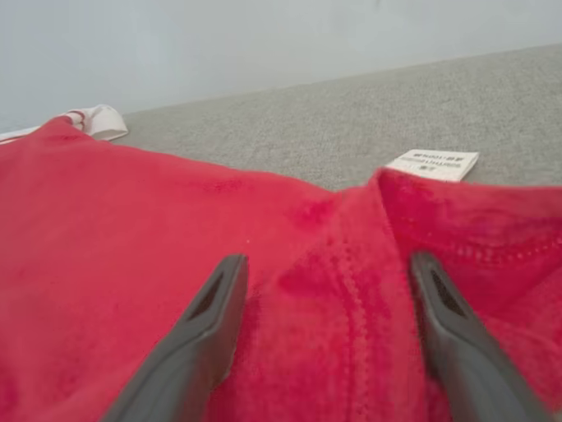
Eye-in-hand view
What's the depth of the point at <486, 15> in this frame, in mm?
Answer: It's about 305 mm away.
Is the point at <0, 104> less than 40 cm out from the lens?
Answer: no
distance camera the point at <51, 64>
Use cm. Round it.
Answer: Estimated at 46 cm.
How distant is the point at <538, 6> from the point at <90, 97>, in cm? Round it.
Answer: About 43 cm apart.
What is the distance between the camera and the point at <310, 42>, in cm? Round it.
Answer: About 36 cm from the camera.
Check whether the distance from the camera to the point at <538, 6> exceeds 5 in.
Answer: yes
